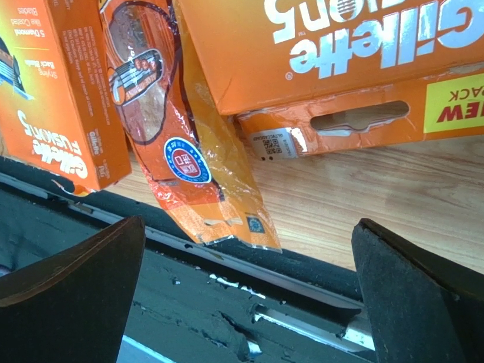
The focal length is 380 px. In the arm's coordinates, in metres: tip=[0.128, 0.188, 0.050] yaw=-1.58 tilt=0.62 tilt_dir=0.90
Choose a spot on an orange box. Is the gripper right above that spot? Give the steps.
Orange box: pixel (326, 44)
Where the gripper would land: (258, 212)
Offset right in the picture ~ 0.020 m
Offset up in the picture ~ 0.067 m
Picture right, in the arm's axes = (cos(yaw), sin(yaw)) = (cos(-1.58), sin(-1.58)) = (-0.009, -1.000)
Picture up, in the arm's axes = (-sin(yaw), cos(yaw)) = (1.000, -0.009)
Move = offset right * picture right + offset up * picture up = 0.020 * (-0.009, -1.000) + 0.067 * (1.000, -0.009) = (0.067, -0.021) m
Goal = tip + move = (0.128, 0.188) + (0.067, -0.021) = (0.195, 0.167) m
Distance to move = sqrt(0.067**2 + (-0.021)**2) = 0.070 m
Lined up (within 0.02 m)? 0.070 >= 0.02, so no
